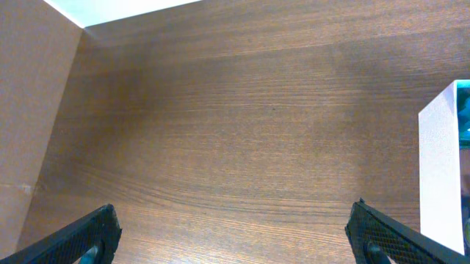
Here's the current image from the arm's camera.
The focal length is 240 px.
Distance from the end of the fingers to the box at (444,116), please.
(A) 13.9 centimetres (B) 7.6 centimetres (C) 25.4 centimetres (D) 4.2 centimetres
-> C
